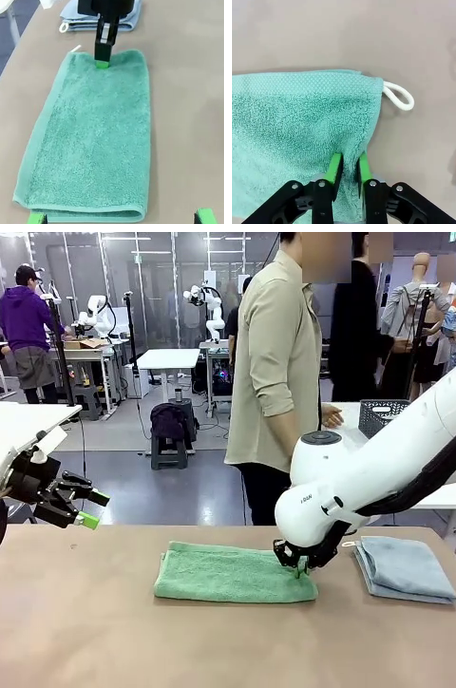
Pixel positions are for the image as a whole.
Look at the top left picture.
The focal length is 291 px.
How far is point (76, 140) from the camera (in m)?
0.431
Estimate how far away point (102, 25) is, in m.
0.443
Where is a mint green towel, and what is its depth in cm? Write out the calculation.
Pixel: (94, 138)
Edge pixels: (31, 135), (149, 136)
Apparent span = √((149 - 31)² + (136 - 135)²) = 118 px
Physical span ≈ 18.2 cm
Depth = focal length · physical span / apparent span = 291 · 18.2 / 118 = 44.9 cm
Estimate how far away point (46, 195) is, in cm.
37.5
